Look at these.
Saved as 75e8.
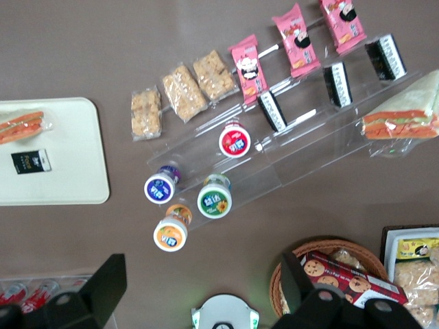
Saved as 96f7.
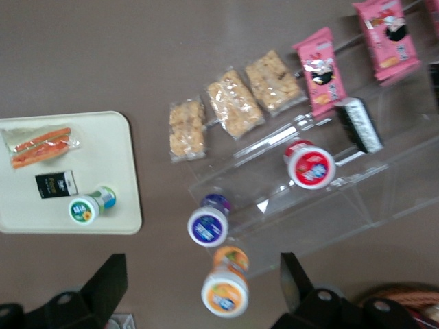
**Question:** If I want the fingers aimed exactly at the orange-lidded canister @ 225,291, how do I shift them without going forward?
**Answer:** 0.012 meters right; 0.121 meters down.

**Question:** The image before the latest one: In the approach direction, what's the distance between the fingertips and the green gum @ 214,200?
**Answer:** 0.266 meters.

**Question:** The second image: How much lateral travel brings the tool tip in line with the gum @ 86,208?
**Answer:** 0.247 meters left.

